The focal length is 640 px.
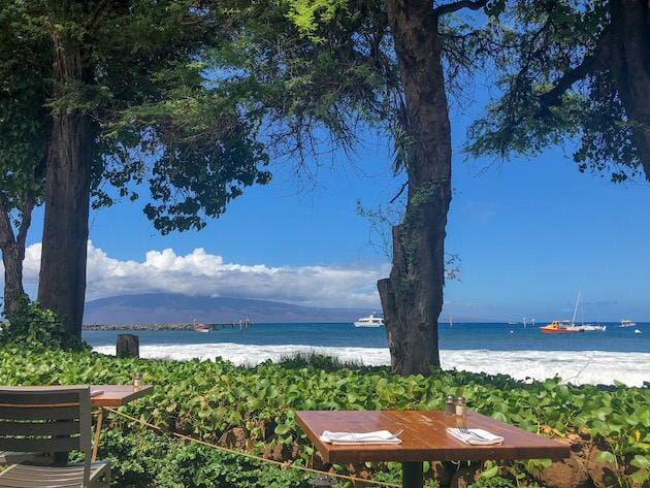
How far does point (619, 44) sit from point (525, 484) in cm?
711

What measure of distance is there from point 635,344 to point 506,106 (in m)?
56.1

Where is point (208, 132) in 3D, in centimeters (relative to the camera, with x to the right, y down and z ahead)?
(-206, -198, 1143)

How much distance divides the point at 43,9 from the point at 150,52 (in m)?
2.18

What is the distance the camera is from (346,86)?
33.6 feet

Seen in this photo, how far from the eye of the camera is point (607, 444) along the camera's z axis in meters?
4.27

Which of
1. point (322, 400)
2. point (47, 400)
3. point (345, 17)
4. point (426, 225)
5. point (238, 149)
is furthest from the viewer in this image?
point (238, 149)

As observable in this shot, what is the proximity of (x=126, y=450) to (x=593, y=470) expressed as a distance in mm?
4200

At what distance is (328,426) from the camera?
348cm

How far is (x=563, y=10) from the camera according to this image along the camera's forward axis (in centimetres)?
982

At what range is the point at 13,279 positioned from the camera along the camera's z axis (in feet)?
61.4

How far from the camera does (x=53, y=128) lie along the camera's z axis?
13.3 metres

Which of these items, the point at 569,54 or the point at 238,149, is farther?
the point at 238,149

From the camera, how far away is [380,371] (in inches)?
308

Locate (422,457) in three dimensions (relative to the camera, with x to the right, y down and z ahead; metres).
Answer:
(0.45, 0.98, 2.96)

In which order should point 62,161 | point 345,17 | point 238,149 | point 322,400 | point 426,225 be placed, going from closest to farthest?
point 322,400 → point 426,225 → point 345,17 → point 62,161 → point 238,149

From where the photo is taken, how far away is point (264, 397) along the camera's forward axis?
17.7 ft

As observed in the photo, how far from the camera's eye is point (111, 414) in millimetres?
6539

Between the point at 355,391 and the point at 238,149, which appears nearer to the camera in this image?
the point at 355,391

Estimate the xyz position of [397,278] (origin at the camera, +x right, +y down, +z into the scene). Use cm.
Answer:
(96, 45, 852)

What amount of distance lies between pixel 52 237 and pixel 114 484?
24.7 ft

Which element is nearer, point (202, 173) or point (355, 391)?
point (355, 391)

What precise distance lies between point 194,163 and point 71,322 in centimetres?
469
